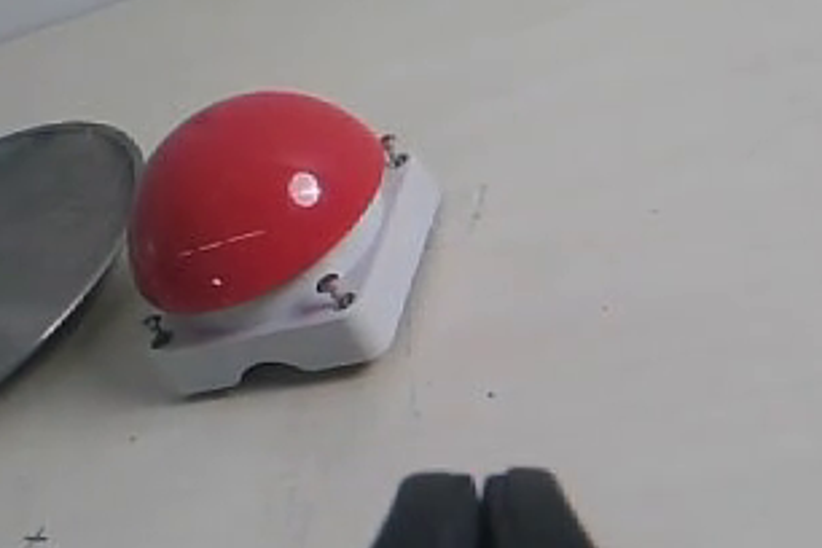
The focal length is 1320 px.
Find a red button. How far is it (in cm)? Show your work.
Pixel: (264, 178)
Edge pixels: (146, 296), (334, 108)
Size in pixels = √((334 − 146)² + (296 − 108)²) = 266 px
True size ≈ 8.7 cm
Distance = focal length × true size ÷ size in pixels = 1320 × 8.7 ÷ 266 = 43.2 cm
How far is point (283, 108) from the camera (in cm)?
43.5
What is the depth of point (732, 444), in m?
0.34
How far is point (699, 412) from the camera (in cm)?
34.9
